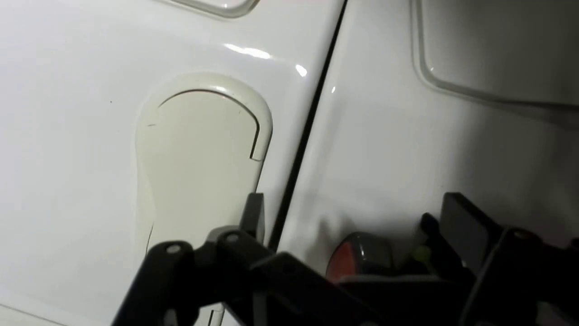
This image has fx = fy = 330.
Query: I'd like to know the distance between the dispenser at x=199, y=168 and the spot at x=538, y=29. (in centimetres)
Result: approximately 36 cm
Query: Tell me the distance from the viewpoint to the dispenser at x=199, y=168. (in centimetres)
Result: approximately 35 cm
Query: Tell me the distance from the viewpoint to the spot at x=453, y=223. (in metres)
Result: approximately 0.15 m
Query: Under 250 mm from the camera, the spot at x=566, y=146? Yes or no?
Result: no
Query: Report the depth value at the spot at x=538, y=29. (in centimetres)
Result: approximately 31 cm
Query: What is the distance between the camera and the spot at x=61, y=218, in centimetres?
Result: approximately 42 cm
